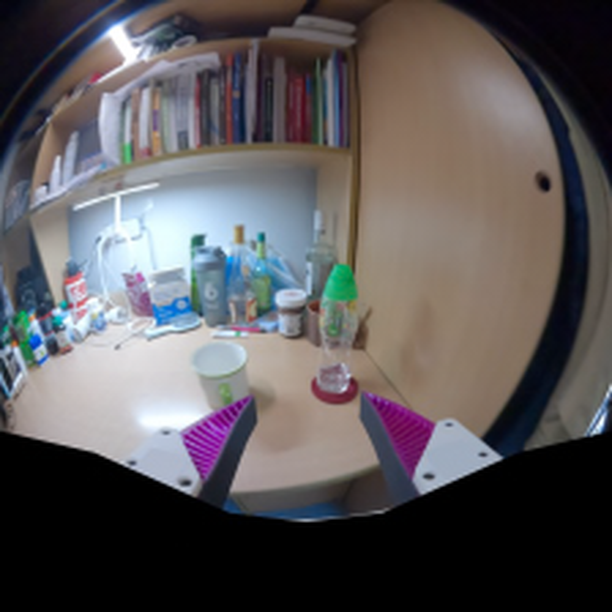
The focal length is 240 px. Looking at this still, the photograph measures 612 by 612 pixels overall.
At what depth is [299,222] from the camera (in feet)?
2.884

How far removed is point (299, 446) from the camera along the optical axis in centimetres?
31.8

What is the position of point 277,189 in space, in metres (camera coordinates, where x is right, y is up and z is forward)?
(-0.107, 0.424, 0.807)

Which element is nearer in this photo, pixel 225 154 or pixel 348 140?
pixel 225 154

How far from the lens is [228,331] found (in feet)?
2.011

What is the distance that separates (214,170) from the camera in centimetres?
71.4

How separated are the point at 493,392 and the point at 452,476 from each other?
0.249 m

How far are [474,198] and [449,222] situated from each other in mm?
58

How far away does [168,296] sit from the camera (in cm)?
61.0

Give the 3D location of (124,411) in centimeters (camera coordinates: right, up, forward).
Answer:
(-34.7, -20.3, 31.6)

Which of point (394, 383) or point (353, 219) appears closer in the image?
point (394, 383)

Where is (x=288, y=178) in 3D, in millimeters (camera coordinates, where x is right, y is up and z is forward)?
(-67, 467, 800)

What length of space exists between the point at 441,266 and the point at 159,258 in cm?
89.5

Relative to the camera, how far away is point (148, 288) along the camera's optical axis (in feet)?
1.874

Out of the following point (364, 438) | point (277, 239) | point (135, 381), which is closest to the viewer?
point (364, 438)

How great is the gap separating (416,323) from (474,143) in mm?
302

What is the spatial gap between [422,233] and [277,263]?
16.83 inches

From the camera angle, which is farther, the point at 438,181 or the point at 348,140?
the point at 348,140

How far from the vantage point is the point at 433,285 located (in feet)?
1.071

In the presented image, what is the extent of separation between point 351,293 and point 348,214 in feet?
0.874

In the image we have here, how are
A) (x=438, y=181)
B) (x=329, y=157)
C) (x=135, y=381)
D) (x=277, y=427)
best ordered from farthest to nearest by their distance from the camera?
(x=329, y=157) → (x=135, y=381) → (x=277, y=427) → (x=438, y=181)

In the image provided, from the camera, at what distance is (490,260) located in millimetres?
217

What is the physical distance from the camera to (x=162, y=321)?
61.3 centimetres
